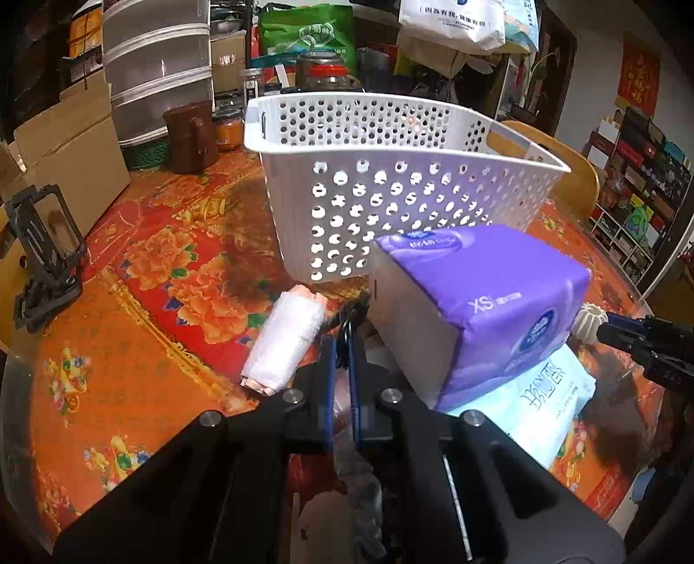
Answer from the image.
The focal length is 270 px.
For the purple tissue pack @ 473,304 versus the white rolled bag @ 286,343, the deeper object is the white rolled bag.
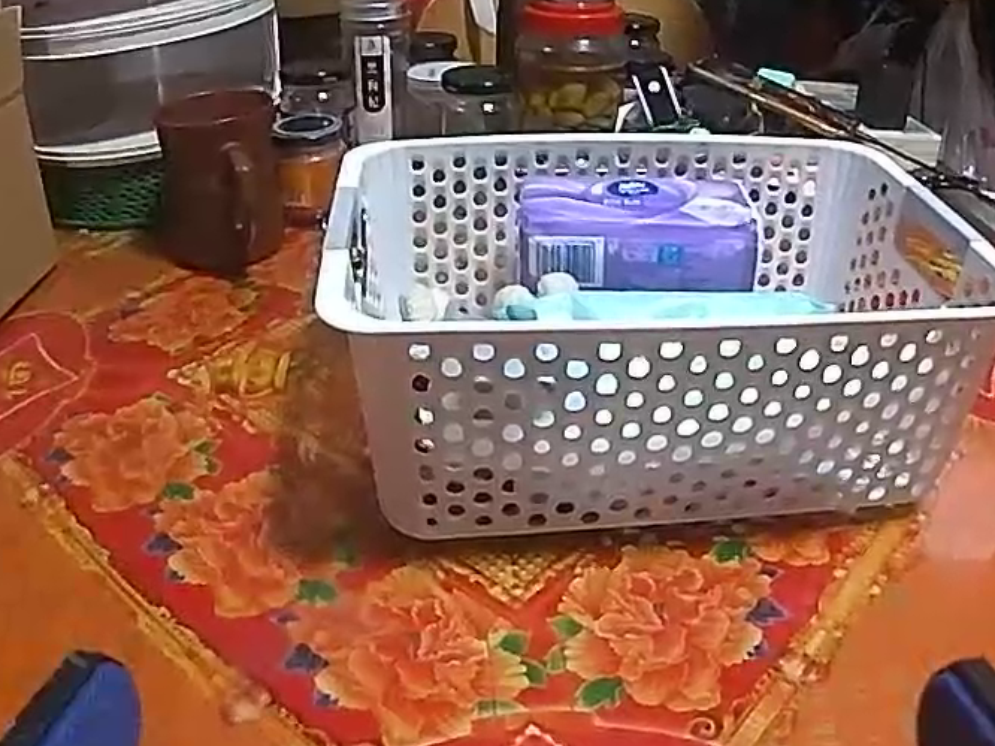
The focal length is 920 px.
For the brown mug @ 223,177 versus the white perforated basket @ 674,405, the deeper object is the brown mug.
